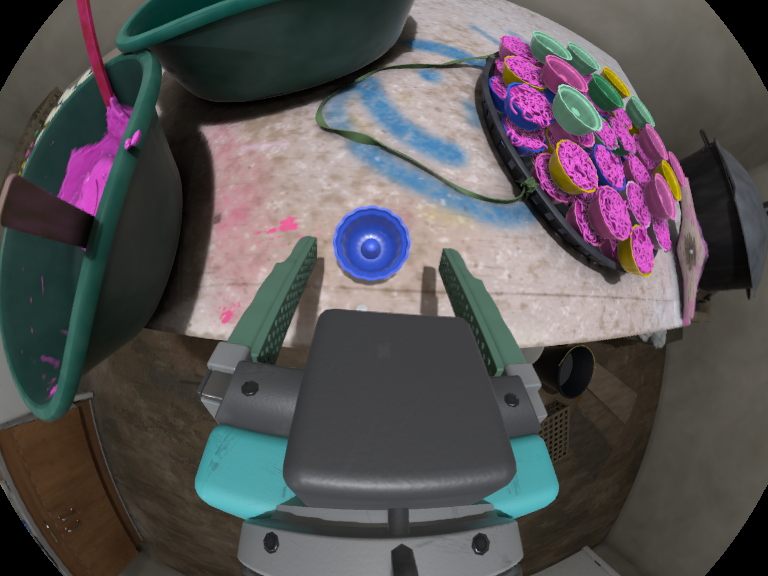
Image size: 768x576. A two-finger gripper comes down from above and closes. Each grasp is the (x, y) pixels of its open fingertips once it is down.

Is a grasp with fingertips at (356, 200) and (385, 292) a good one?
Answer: No

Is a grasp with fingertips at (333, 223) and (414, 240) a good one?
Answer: Yes

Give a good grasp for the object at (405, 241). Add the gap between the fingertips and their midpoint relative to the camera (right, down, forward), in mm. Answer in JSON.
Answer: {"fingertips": [[323, 242], [418, 254]], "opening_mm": 80, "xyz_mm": [-11, -33, 215]}

